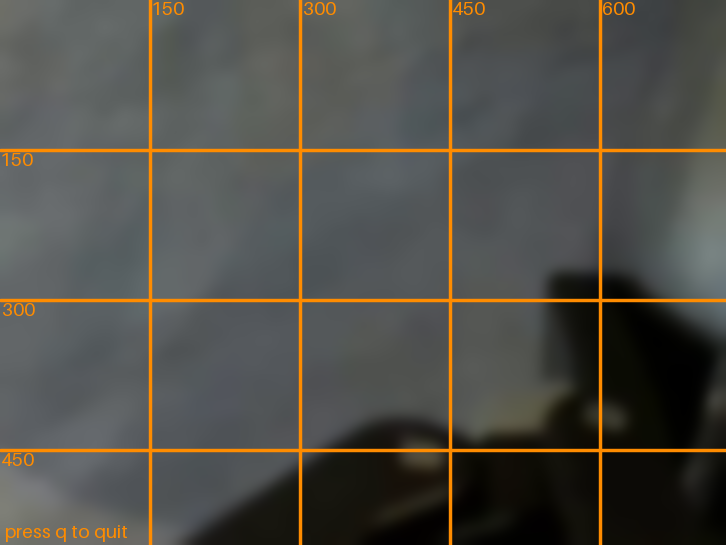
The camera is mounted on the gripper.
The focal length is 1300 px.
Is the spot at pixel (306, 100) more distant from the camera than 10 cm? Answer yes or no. Yes.
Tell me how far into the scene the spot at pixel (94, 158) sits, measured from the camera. Roughly 27.3 cm.
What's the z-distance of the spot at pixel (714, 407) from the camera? Roughly 13.1 cm.
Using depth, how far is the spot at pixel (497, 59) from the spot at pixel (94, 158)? Roughly 9.5 cm.
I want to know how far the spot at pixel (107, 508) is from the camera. Roughly 34.3 cm.
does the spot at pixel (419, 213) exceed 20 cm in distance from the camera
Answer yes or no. Yes.
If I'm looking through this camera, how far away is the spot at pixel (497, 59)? Roughly 30.1 cm.
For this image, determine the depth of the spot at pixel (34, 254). Roughly 28.2 cm.
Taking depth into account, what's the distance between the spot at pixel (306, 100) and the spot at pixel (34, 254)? Roughly 6.7 cm.
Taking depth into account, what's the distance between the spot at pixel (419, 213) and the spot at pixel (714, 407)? Roughly 19.3 cm.
